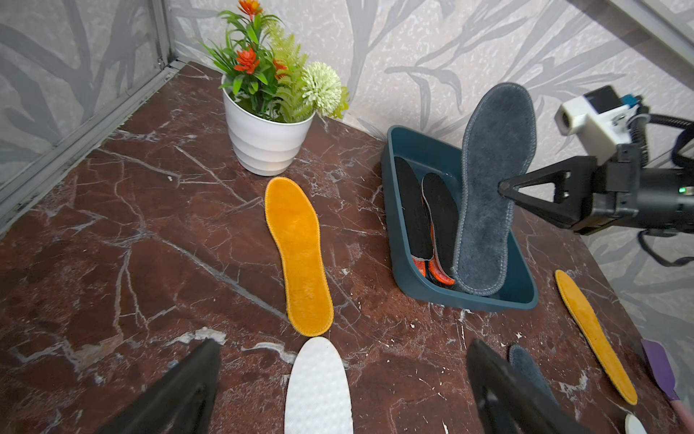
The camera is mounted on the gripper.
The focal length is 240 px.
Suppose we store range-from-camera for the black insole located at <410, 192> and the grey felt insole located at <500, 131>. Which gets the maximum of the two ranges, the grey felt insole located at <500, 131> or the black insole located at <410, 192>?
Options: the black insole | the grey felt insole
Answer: the black insole
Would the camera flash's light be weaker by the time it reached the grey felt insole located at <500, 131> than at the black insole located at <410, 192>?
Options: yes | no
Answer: no
